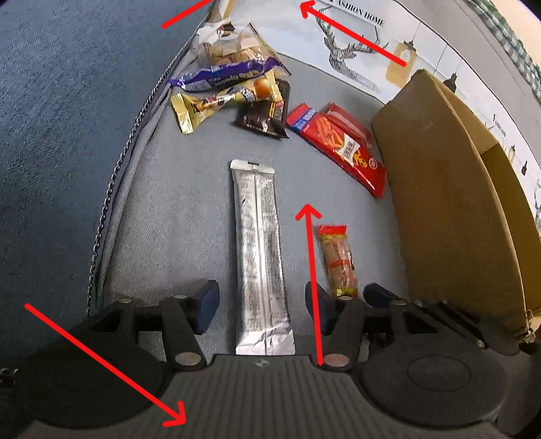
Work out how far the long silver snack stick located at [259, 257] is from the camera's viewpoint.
0.186 m

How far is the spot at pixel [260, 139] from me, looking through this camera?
0.248 m

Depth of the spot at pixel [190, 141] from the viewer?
0.215 m

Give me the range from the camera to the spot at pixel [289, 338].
0.166 m

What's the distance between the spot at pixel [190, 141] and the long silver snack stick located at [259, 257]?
0.123 m

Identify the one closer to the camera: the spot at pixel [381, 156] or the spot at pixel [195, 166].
The spot at pixel [195, 166]

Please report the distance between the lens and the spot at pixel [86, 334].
0.060 m

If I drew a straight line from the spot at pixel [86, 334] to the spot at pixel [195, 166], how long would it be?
0.170 m

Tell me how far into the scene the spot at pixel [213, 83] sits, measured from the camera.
0.238 m

